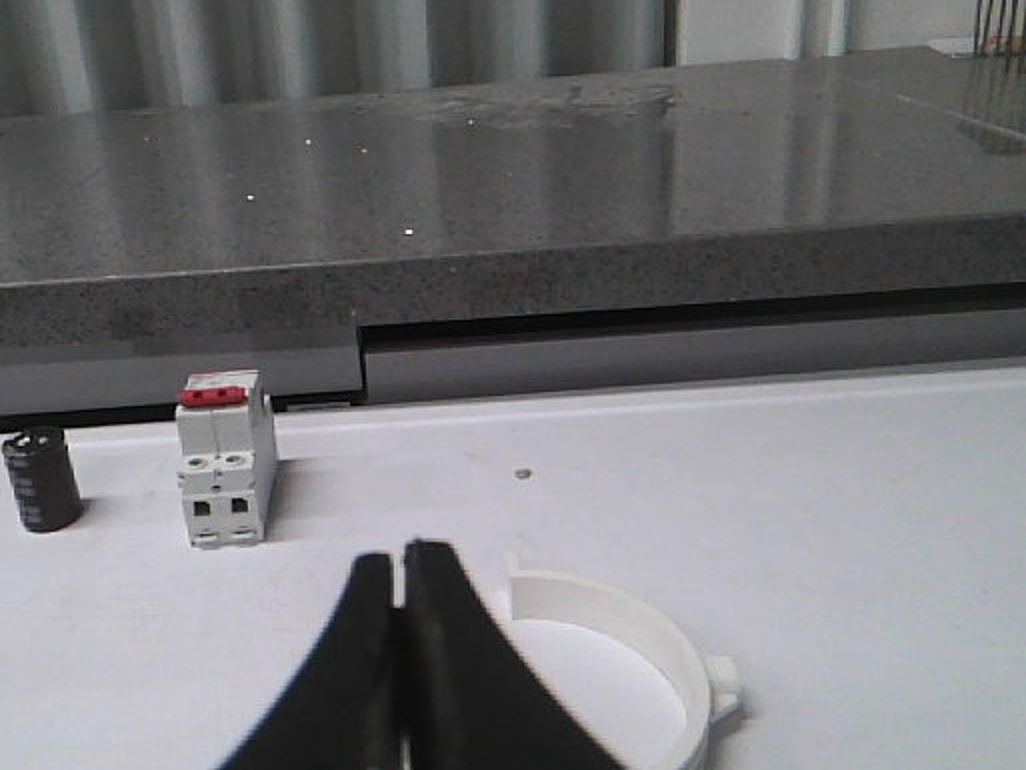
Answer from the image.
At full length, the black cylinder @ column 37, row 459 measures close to 5.2 centimeters.
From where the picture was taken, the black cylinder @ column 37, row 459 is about 48.1 centimeters away.
